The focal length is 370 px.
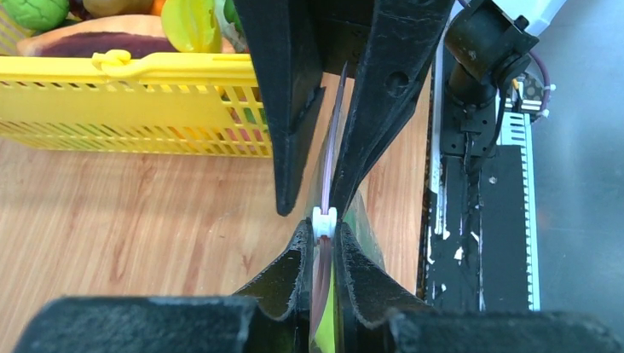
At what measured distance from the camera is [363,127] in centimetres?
13.6

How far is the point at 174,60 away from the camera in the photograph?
0.851 ft

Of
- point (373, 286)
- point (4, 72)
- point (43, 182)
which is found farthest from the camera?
point (43, 182)

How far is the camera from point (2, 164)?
523 millimetres

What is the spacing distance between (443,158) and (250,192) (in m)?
0.256

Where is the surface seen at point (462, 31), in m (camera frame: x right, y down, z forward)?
(0.161, -0.155, 0.389)

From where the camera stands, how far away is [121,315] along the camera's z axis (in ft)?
0.110

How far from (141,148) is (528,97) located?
1.721 ft

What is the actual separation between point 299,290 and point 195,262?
0.403 m

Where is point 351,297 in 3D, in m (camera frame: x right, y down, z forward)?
(0.008, 0.025, 0.076)

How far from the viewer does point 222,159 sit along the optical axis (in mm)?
499

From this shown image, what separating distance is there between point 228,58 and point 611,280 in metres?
0.475

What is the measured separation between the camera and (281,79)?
13.4cm

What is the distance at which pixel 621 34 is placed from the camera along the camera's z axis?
20.45 inches

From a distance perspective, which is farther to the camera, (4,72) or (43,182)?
(43,182)

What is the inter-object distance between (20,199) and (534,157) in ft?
2.231

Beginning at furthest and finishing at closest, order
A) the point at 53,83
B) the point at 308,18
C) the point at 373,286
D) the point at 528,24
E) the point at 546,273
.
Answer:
the point at 546,273
the point at 528,24
the point at 53,83
the point at 308,18
the point at 373,286

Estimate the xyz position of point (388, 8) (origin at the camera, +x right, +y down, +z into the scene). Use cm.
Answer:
(2.2, -4.8, 10.5)

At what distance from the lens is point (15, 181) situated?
0.512m

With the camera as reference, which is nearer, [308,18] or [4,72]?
[308,18]

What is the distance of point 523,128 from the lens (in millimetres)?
480

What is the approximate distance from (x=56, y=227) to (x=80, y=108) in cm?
20.5

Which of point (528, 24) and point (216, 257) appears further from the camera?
point (216, 257)
